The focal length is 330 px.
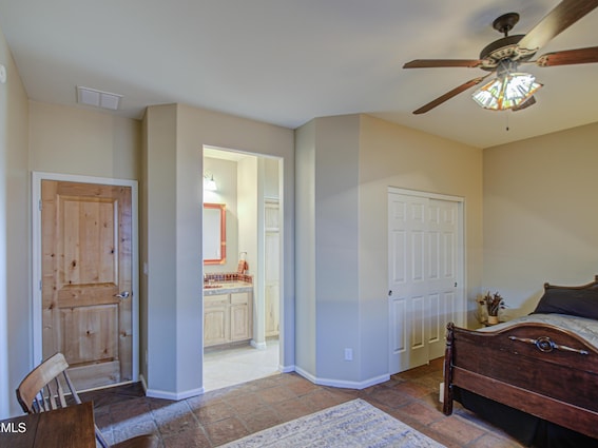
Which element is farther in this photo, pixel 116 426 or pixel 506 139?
pixel 506 139

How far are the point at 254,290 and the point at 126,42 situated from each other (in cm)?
328

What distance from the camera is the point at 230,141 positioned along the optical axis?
133 inches

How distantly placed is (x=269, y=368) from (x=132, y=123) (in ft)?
10.2

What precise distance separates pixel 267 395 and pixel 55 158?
3.05 meters

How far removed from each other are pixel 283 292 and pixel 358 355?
1016 millimetres

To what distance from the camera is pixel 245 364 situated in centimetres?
391

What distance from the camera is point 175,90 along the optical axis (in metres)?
2.79

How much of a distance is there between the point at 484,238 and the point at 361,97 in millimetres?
2944

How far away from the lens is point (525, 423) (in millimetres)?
2385

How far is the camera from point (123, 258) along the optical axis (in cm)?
337

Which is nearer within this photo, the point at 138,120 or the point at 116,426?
the point at 116,426

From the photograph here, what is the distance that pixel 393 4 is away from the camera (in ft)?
5.88

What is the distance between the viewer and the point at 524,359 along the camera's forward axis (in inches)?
93.4

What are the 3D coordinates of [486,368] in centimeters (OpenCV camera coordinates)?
(144, 111, 258)

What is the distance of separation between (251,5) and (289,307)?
2879 millimetres

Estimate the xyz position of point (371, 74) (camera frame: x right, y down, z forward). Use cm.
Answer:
(56, -117, 258)

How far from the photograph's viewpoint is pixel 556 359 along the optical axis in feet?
7.27

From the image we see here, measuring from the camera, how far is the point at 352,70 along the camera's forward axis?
251 centimetres

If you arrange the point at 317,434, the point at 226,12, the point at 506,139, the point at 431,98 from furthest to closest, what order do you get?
the point at 506,139, the point at 431,98, the point at 317,434, the point at 226,12

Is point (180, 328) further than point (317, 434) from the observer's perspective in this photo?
Yes

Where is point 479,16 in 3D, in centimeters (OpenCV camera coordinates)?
(102, -117, 189)

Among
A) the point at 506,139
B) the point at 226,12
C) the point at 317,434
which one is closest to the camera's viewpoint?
the point at 226,12
